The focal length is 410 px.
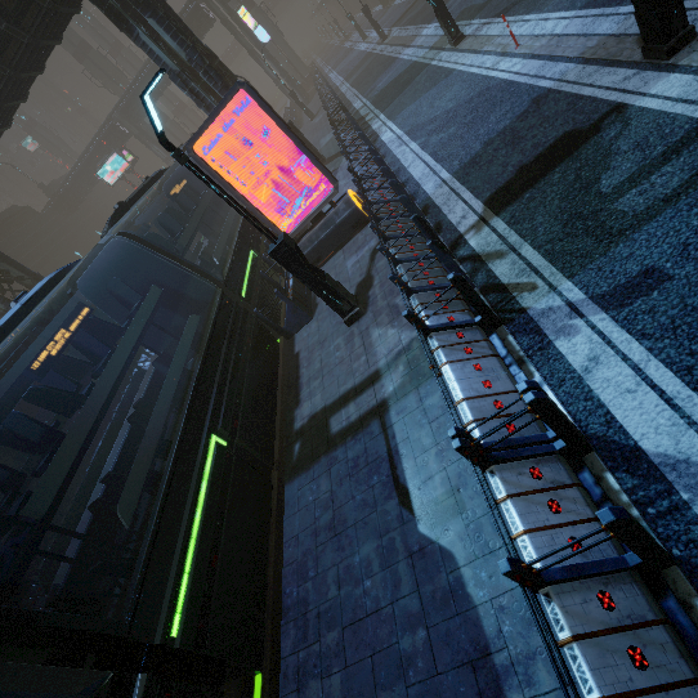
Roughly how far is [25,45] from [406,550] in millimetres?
19241

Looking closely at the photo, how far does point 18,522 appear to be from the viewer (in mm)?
5302

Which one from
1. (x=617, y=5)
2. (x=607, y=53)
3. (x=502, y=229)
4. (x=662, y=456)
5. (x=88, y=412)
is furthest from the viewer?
(x=617, y=5)

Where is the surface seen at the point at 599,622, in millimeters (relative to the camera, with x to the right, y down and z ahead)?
(1908, 2083, 3049)

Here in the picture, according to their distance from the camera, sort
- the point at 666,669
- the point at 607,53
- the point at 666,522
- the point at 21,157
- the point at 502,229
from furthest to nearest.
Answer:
1. the point at 21,157
2. the point at 607,53
3. the point at 502,229
4. the point at 666,522
5. the point at 666,669

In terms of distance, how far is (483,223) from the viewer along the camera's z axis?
8.21m

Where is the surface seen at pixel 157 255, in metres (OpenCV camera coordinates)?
(-4.63, -2.27, 10.23)

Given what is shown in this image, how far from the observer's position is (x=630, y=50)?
7947 millimetres

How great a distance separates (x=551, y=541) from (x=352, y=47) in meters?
52.2

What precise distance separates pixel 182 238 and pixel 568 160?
968cm

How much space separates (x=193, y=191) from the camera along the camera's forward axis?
16.0 metres

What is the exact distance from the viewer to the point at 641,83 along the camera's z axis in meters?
7.19

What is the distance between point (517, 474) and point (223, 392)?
20.5ft

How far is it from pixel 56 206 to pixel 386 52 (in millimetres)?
37729

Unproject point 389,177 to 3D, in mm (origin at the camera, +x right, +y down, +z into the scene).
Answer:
(1058, -4415, 10591)

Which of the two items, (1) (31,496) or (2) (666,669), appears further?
(1) (31,496)

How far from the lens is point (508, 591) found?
4161 millimetres

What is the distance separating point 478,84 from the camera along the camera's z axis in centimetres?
1264

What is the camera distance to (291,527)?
7128mm

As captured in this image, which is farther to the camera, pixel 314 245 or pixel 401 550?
pixel 314 245

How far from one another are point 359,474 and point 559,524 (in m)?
3.50

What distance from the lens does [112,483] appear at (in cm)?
791

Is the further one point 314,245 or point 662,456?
point 314,245
